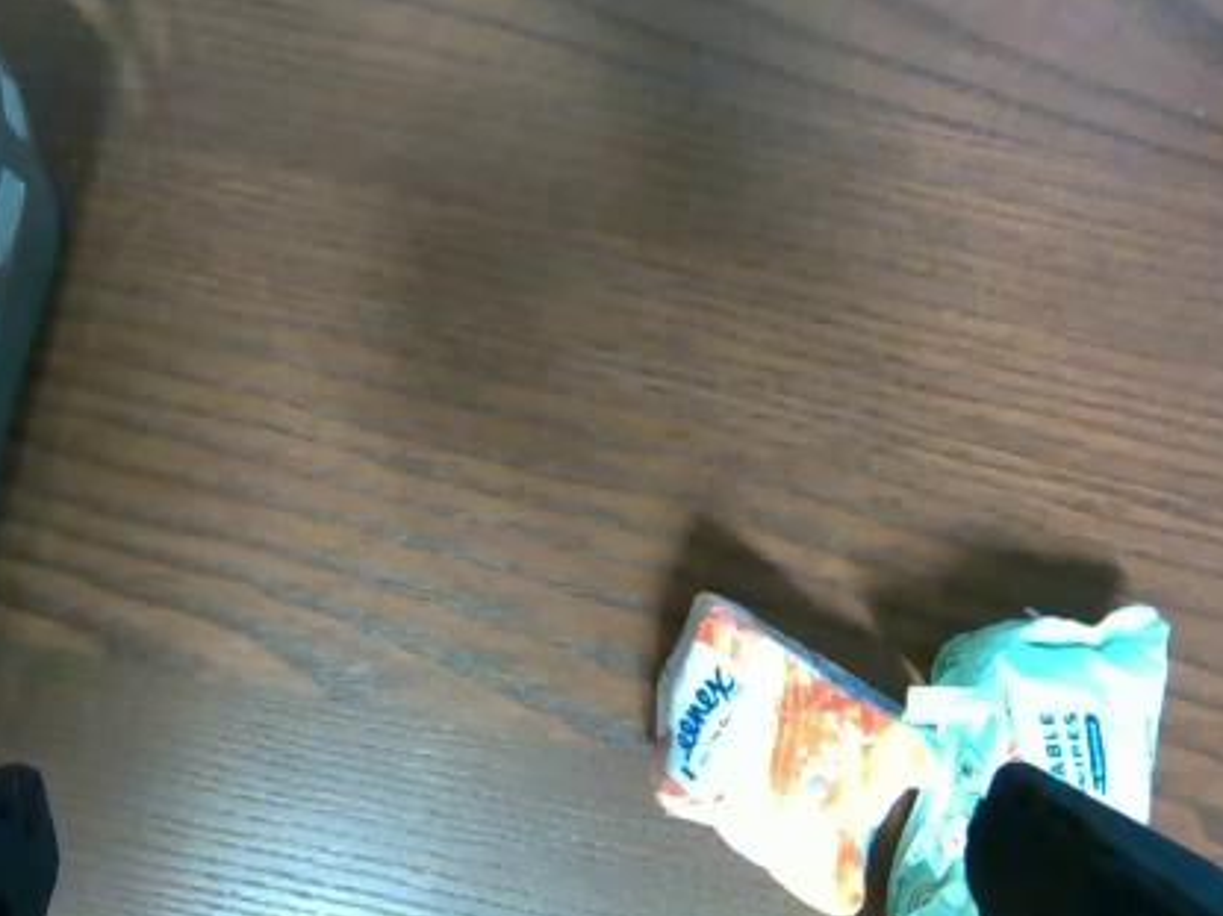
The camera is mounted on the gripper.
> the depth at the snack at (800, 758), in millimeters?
216
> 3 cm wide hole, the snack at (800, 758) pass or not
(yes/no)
No
